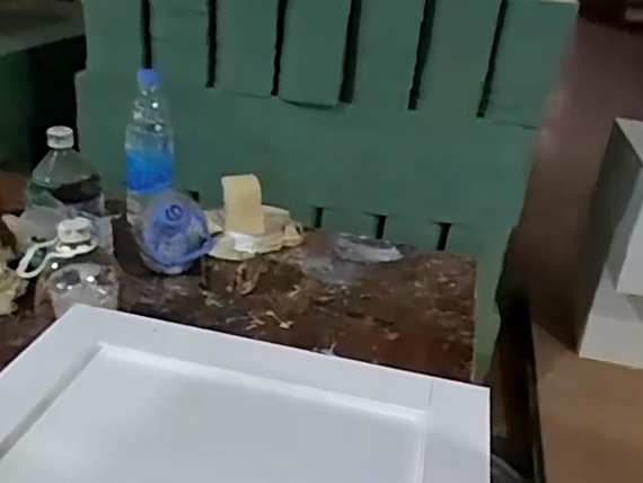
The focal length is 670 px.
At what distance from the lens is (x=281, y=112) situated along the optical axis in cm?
131.3

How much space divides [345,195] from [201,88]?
362mm

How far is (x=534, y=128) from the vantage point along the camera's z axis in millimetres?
1370

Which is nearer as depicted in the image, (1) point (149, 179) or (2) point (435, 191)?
(1) point (149, 179)

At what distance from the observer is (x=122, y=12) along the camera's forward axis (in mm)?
1282

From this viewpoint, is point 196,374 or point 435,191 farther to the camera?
point 435,191

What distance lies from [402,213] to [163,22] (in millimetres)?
621

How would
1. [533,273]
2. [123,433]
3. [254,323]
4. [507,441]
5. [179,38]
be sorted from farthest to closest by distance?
1. [533,273]
2. [507,441]
3. [179,38]
4. [254,323]
5. [123,433]

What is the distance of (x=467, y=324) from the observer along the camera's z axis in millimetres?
752

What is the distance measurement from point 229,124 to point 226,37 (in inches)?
6.47

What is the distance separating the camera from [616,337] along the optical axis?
5.748 ft

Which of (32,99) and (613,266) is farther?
(613,266)

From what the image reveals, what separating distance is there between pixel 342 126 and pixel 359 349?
2.334ft

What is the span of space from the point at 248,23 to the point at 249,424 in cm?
97.6

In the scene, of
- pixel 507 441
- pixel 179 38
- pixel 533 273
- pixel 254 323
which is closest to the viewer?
pixel 254 323

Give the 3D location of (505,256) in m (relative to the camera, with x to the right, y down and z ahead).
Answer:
(0.446, 0.037, 1.627)

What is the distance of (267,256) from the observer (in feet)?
2.857

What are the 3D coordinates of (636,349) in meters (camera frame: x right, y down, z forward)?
(0.819, 0.280, 1.747)

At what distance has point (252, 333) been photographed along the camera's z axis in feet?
2.328

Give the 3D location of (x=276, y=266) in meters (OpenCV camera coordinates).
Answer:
(-0.056, 0.032, 0.847)

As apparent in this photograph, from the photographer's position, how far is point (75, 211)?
0.758m

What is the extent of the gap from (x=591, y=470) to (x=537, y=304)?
52.4 cm

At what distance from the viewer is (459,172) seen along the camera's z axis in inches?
54.71
